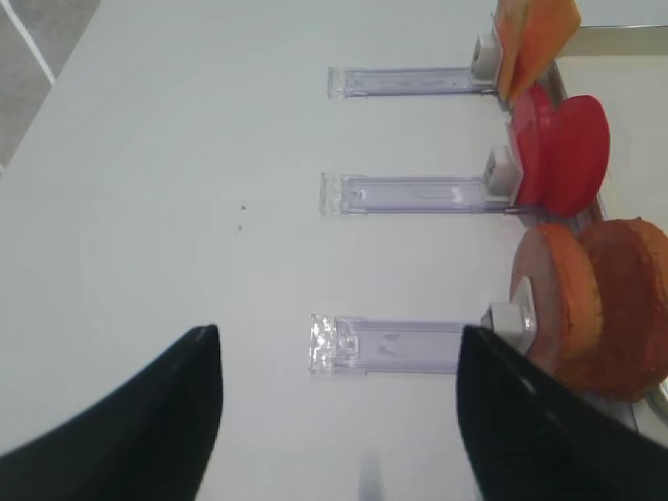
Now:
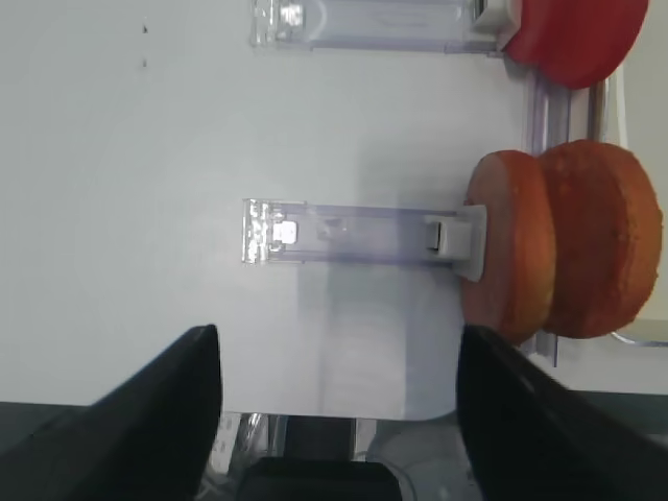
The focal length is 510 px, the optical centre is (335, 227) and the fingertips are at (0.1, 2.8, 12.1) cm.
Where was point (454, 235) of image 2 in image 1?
[505, 314]
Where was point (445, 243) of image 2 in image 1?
[498, 322]
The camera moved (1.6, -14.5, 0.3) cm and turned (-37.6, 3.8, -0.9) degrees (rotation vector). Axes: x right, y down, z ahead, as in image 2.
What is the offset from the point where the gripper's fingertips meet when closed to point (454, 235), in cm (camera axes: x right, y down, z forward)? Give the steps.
Same point in image 1: (505, 314)
Lens distortion: small
Without the rotation = (505, 314) rotated by (37.6, -3.8, 0.9) degrees = (485, -39)
Disparity in y = -39 − 235 = -274 px
Pixels from centre = -39 − 227 = -266 px
Depth = (focal length × move down − pixels from centre × move ahead) / disparity = (510 × (-14.5) − (-266) × 0.3) / (-274) = (-7395 − (-79.8)) / (-274) = -7315.2 / (-274) = 26.7 cm
Right of the camera = (x − centre x) × depth / focal length = (454 − 335) × 26.7 / 510 = 6.2 cm
Down from the camera = (y − centre y) × depth / focal length = (235 − 227) × 26.7 / 510 = 0.4 cm
From the fingertips = (right, down, depth) − fingertips = (6.2, 0.4, 26.7) − (0.1, 2.8, 12.1) = (6.1, -2.4, 14.6) cm
Between the fingers? no
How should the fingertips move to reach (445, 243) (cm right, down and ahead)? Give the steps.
Same point in image 1: (498, 322)
Lens distortion: small
Without the rotation = (498, 322) rotated by (37.6, -3.8, 0.9) degrees = (476, -29)
Disparity in y = -29 − 243 = -272 px
Pixels from centre = -29 − 227 = -256 px
Depth = (focal length × move down − pixels from centre × move ahead) / disparity = (510 × (-14.5) − (-256) × 0.3) / (-272) = (-7395 − (-76.8)) / (-272) = -7318.2 / (-272) = 26.9 cm
Right of the camera = (x − centre x) × depth / focal length = (445 − 335) × 26.9 / 510 = 5.8 cm
Down from the camera = (y − centre y) × depth / focal length = (243 − 227) × 26.9 / 510 = 0.8 cm
From the fingertips = (right, down, depth) − fingertips = (5.8, 0.8, 26.9) − (0.1, 2.8, 12.1) = (5.7, -2.0, 14.8) cm
Between the fingers? no
